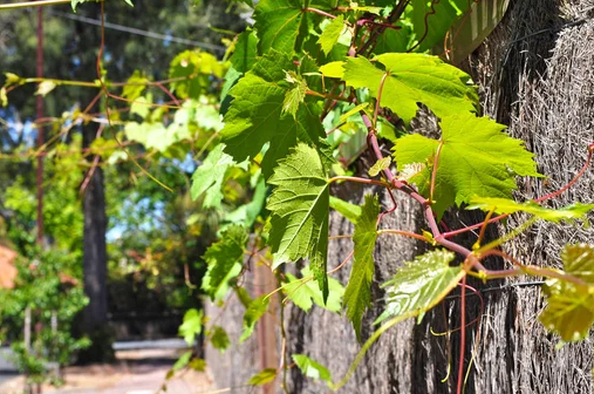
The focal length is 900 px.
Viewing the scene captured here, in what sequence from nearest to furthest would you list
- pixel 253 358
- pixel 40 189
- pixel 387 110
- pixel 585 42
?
pixel 585 42 < pixel 387 110 < pixel 253 358 < pixel 40 189

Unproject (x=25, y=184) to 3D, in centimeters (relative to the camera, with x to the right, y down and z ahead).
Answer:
(-1025, -46, 3413)

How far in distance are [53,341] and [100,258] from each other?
400 inches

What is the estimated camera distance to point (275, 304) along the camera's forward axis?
4578mm

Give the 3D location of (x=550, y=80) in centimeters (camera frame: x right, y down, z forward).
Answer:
(39, -18, 138)

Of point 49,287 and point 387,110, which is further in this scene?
point 49,287

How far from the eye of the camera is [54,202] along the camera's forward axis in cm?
4080

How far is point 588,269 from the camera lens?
76cm

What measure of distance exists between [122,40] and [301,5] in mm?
23396

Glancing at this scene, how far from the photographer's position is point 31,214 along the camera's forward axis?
42816 millimetres

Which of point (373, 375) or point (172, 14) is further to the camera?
point (172, 14)

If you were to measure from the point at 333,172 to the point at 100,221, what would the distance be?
24785mm

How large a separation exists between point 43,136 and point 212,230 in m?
9.77

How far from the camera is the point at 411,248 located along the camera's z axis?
2.13 m

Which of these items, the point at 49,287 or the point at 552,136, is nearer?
the point at 552,136

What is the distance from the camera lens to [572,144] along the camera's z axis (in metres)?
1.30

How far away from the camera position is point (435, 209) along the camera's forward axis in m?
1.38

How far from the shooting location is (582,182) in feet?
4.09

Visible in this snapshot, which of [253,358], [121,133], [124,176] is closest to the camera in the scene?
[121,133]

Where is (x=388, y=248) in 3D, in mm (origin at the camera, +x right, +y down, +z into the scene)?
(244, 136, 2403)

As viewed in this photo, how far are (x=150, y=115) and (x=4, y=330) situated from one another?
29.2 feet

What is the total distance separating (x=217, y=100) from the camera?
4225mm

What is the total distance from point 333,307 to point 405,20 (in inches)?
36.3
